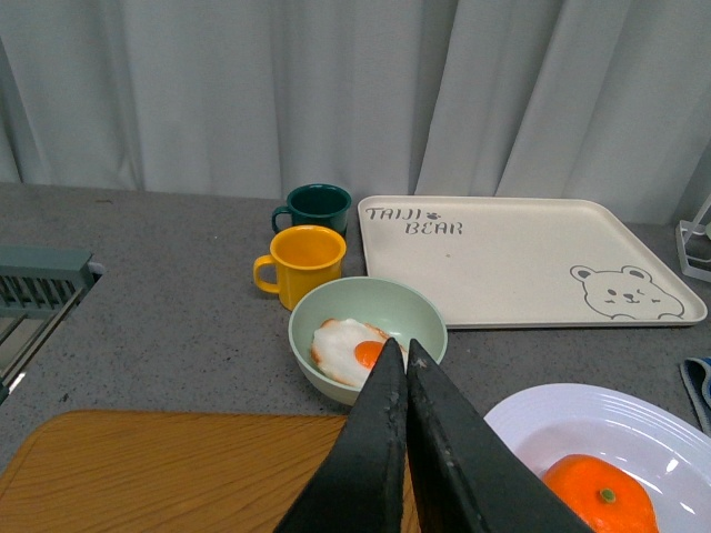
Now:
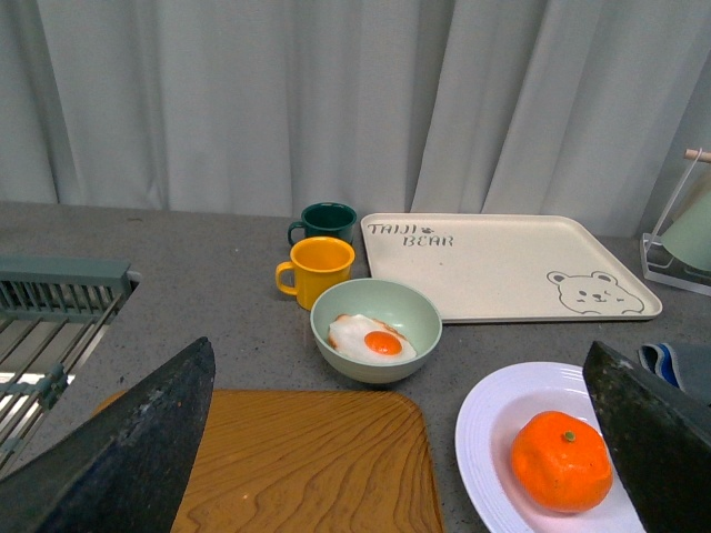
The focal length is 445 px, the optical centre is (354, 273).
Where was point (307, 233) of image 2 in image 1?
[293, 220]
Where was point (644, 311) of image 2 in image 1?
[685, 315]
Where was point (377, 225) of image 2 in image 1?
[376, 210]
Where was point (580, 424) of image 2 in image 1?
[621, 479]
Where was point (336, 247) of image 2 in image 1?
[324, 238]
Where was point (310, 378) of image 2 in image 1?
[289, 397]
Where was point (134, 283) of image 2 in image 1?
[97, 276]
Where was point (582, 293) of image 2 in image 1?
[611, 292]
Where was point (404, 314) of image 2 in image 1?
[403, 320]
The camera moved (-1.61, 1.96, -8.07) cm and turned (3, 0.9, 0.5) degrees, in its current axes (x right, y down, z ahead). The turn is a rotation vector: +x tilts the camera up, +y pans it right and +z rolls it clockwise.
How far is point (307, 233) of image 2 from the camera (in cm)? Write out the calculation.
Same point in image 1: (293, 220)
Lens distortion: small
Without the rotation = (293, 220) rotated by (-3, -0.9, -0.5) degrees = (286, 244)
Parallax in x = 286 - 307 = -21 px
Pixels from centre = 286 - 354 = -68 px
Depth = (focal length · move right - pixels from centre · move ahead) / parallax = (445 · (-1.61) - (-68) · (-8.07)) / (-21) = (-716.45 - 548.76) / (-21) = -1265.21 / (-21) = 60.2 cm
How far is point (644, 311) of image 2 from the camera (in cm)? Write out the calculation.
Same point in image 1: (685, 315)
Lens distortion: small
Without the rotation = (685, 315) rotated by (-3, -0.9, -0.5) degrees = (677, 335)
Parallax in x = 677 - 644 = 33 px
Pixels from centre = 677 - 354 = 323 px
Depth = (focal length · move right - pixels from centre · move ahead) / parallax = (445 · (-1.61) - 323 · (-8.07)) / 33 = (-716.45 - (-2606.61)) / 33 = 1890.16 / 33 = 57.3 cm
